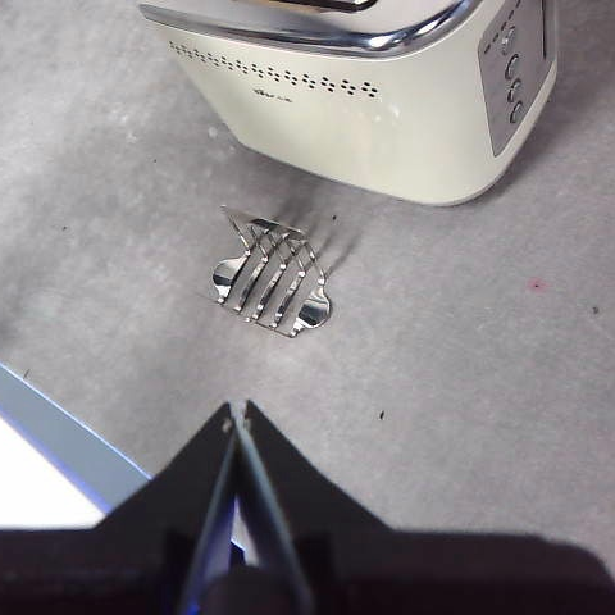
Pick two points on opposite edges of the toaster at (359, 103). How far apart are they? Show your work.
Actual size ≈ 24.1 cm
Opposite edges: (208, 103), (545, 103)
Apparent size = 545 − 208 = 337 px
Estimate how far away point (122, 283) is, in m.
0.55
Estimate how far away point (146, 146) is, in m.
0.60
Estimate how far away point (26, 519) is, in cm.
51.1
